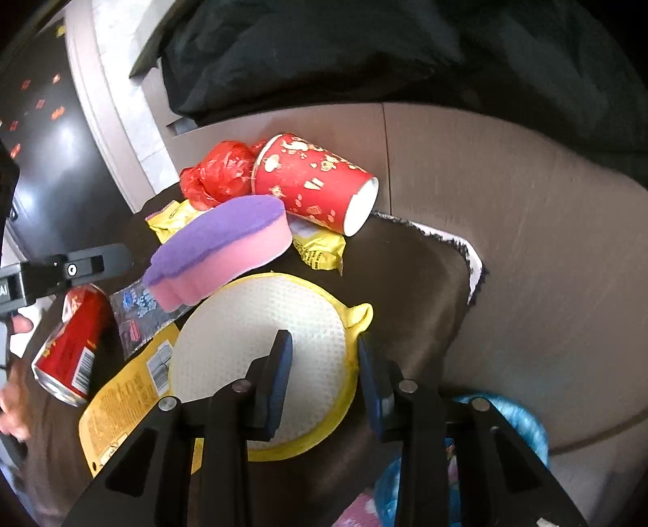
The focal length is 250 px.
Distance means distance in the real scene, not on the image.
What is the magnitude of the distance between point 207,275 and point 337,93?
15.3 centimetres

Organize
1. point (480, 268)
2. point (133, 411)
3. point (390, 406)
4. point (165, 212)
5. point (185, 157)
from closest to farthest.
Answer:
point (390, 406) → point (133, 411) → point (480, 268) → point (165, 212) → point (185, 157)

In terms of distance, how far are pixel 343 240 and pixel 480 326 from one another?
0.536 ft

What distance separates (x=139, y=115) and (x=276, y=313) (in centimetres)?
52.7

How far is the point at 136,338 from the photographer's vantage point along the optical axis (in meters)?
0.140

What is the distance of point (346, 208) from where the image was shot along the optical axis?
6.31 inches

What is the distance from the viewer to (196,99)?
0.224 m

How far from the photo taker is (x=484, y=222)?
14.9 cm

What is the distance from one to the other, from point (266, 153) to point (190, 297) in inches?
4.59

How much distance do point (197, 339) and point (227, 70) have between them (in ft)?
0.755

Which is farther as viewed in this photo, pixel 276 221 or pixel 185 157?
pixel 185 157

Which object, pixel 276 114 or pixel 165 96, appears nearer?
pixel 276 114

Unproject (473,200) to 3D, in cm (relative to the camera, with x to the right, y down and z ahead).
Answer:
(10.3, -5.0, 14.4)

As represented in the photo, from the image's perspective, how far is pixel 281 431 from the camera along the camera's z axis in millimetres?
92

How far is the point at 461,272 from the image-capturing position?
154 millimetres

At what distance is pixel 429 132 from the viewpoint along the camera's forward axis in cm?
13.3

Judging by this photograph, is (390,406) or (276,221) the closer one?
(390,406)

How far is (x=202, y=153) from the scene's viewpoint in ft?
1.100

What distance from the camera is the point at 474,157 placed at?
0.124 metres

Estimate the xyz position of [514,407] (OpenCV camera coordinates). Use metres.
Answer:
(0.257, 0.180, 0.224)

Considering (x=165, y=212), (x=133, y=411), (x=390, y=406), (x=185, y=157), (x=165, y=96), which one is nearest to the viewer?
(x=390, y=406)

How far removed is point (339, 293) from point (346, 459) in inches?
3.79

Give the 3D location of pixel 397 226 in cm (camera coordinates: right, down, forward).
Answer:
(5.8, -3.6, 18.7)
